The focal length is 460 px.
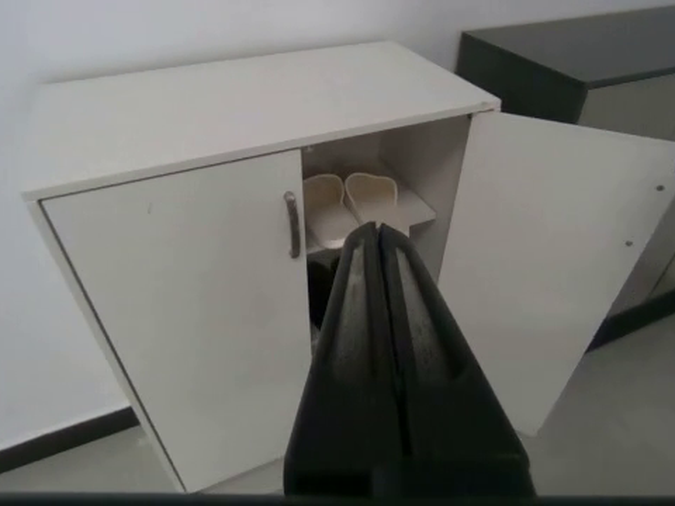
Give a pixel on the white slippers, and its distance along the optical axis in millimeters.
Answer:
(353,200), 634 millimeters

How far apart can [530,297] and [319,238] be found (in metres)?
0.290

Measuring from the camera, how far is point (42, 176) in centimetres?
35.0

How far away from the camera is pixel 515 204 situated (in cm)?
53.7

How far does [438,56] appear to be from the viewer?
2.325ft

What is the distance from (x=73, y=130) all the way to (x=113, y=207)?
10.0 cm

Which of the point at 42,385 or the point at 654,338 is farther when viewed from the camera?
the point at 654,338

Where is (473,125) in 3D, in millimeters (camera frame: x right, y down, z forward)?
(146, -137, 495)

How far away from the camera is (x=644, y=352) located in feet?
3.613

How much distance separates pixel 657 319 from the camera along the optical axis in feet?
3.928

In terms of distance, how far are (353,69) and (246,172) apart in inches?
8.56

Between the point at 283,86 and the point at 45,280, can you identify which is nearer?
the point at 283,86

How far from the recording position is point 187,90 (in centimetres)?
48.4

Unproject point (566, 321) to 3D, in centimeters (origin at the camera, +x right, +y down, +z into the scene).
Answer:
(30.6, 9.1, 61.3)

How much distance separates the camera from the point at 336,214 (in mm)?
616

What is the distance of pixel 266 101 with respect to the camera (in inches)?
18.09

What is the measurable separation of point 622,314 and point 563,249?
64.5cm

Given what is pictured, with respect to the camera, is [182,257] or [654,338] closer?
[182,257]
